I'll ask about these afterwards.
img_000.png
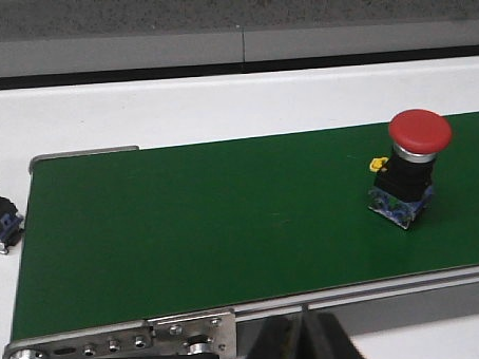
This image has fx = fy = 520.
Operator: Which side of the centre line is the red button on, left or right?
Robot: right
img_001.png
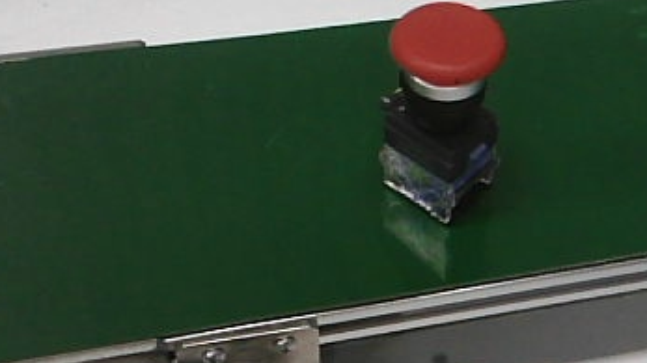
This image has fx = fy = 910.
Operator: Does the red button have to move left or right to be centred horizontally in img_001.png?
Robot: left
